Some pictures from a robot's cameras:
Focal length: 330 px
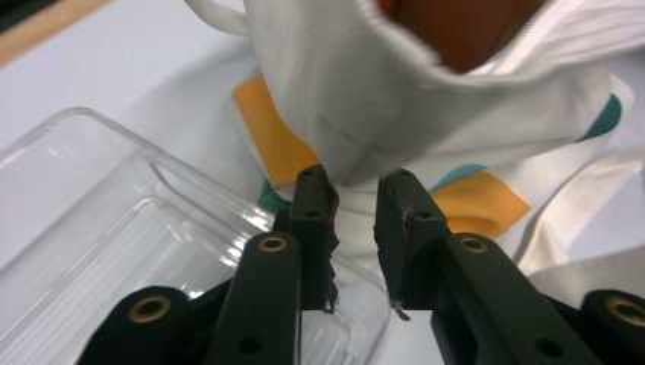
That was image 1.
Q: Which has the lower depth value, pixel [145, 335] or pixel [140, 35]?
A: pixel [145, 335]
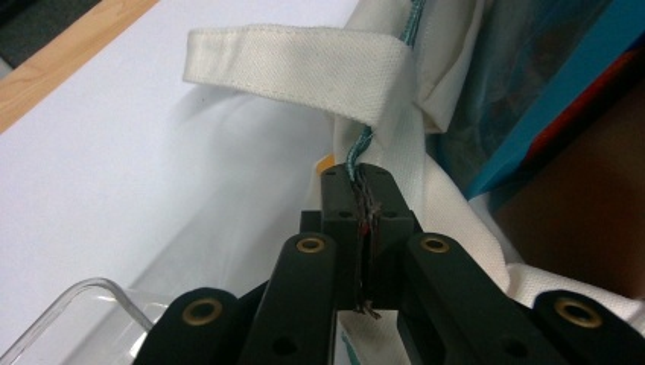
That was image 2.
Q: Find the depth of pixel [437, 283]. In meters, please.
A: 0.062 m
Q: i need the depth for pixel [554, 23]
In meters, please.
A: 0.073 m
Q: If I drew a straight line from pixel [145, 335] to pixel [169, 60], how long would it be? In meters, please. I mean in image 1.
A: 0.274 m
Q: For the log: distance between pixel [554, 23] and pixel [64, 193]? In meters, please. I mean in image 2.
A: 0.244 m
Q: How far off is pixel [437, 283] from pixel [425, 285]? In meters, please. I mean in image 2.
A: 0.003 m
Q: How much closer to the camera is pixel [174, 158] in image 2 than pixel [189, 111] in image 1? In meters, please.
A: 0.046 m
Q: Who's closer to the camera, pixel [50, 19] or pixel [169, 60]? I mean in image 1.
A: pixel [169, 60]
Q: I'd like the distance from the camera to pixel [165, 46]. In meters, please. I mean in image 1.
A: 0.283 m
